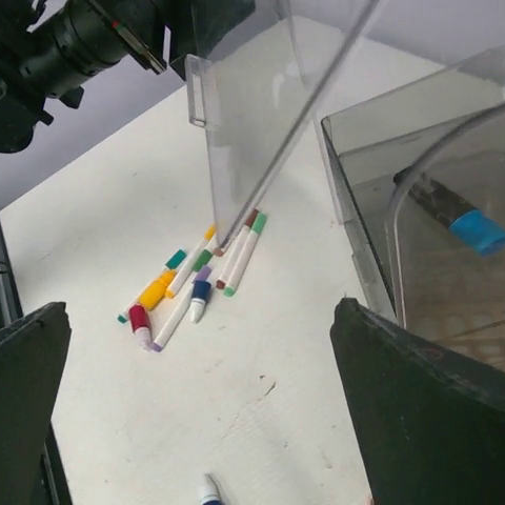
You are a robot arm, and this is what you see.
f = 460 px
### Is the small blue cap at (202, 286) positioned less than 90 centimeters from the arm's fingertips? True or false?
true

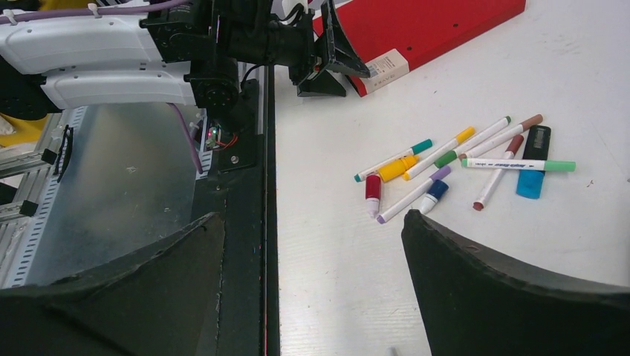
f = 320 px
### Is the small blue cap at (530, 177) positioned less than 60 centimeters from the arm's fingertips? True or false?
true

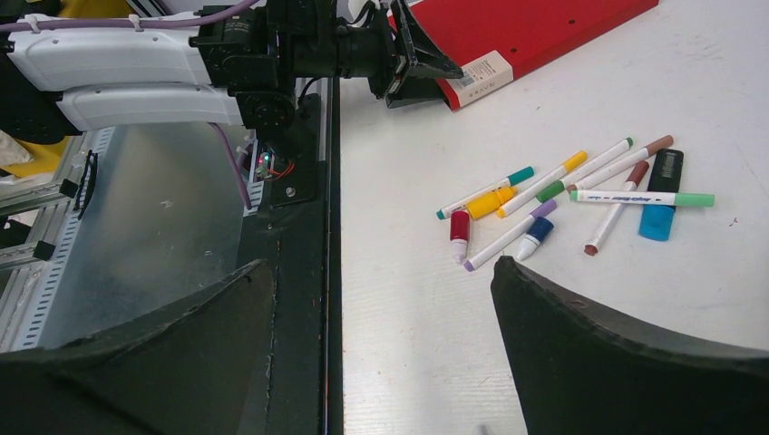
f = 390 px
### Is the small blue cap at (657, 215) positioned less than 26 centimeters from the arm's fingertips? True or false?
false

